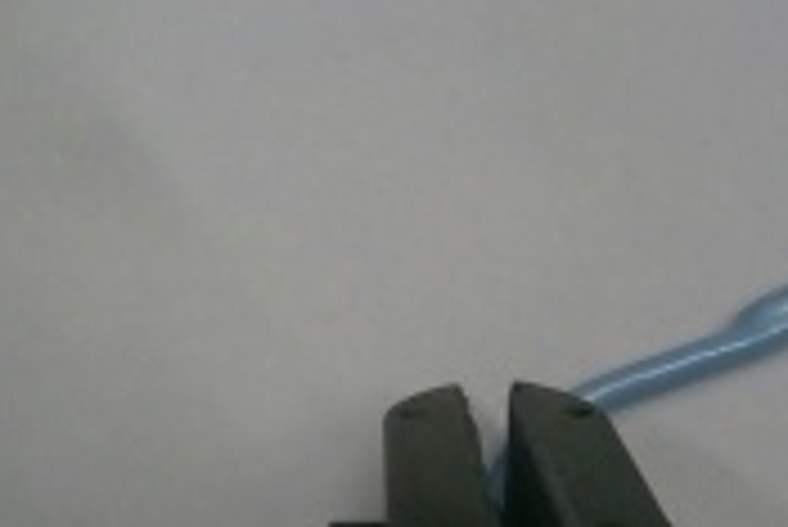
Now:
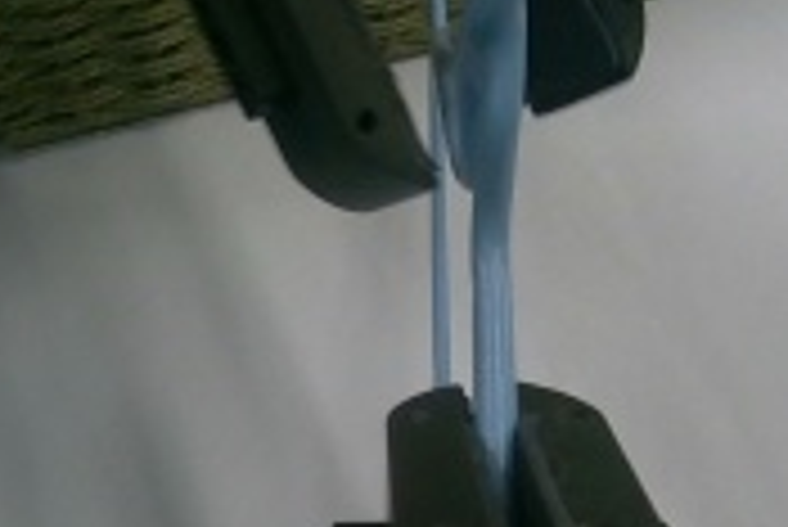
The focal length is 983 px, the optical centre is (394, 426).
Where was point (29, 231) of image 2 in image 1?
out of view
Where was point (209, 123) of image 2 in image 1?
out of view
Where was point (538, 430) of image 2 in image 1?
on the gripper
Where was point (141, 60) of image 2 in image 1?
out of view
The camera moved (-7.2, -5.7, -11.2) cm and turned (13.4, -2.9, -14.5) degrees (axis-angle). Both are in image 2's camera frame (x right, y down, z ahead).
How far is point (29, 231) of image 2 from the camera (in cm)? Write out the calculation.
Same point in image 1: out of view, so can't triangulate
Depth by eye ~ 32.3 cm
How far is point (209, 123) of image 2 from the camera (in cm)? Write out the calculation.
Same point in image 1: out of view, so can't triangulate
Depth by eye ~ 34.6 cm
